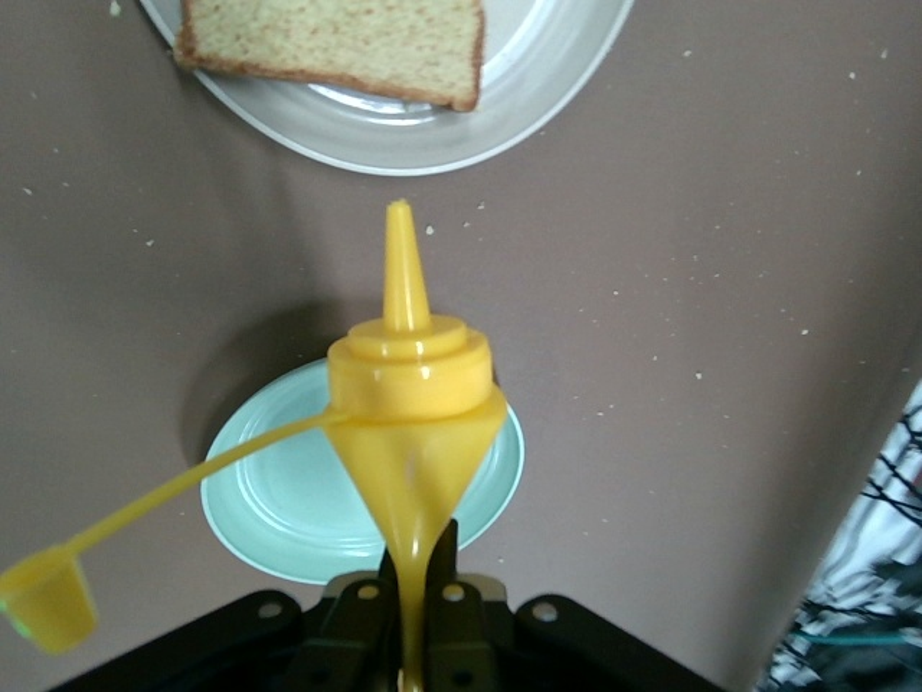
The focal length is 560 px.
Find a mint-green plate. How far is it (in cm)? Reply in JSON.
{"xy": [285, 511], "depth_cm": 36.8}
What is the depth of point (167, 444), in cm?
32.4
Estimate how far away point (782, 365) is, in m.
0.43
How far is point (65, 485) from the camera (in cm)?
32.3
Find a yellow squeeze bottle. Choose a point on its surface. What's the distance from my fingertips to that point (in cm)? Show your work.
Where the fingertips would meet: pixel (427, 551), depth ~ 16.4 cm
Yellow squeeze bottle: pixel (418, 400), depth ~ 11.8 cm
Ahead = object depth - fingertip depth = 11.8 - 16.4 = -4.6 cm
Right of the fingertips ~ 0.1 cm
Down from the fingertips ~ -4.9 cm
Straight-line distance = sqrt(ahead**2 + right**2 + down**2) = sqrt((-4.6)**2 + 0.1**2 + (-4.9)**2) = 6.7 cm
